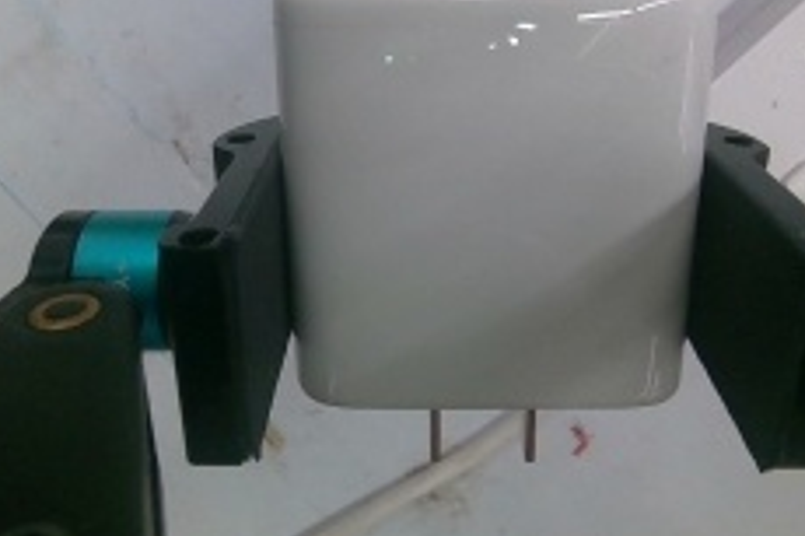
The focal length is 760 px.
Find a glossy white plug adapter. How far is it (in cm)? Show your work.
Pixel: (491, 99)
Edges: (288, 192), (694, 192)
Size in the image = 694 - 288 = 406 px
Real size ≈ 5.0 cm
Distance = focal length × real size / size in the image = 760 × 5.0 / 406 = 9.4 cm
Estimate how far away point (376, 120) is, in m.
0.091
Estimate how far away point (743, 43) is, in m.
0.232
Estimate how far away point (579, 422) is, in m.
0.268
